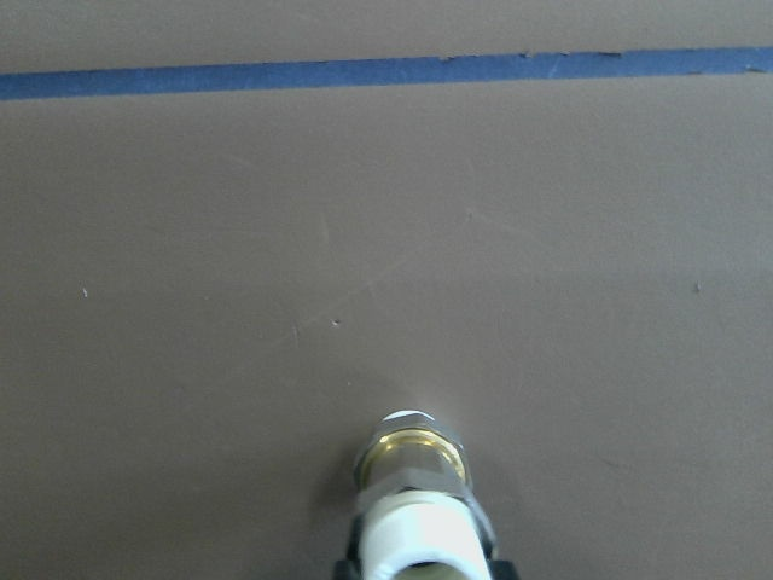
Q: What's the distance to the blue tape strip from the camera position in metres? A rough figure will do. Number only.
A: 0.22
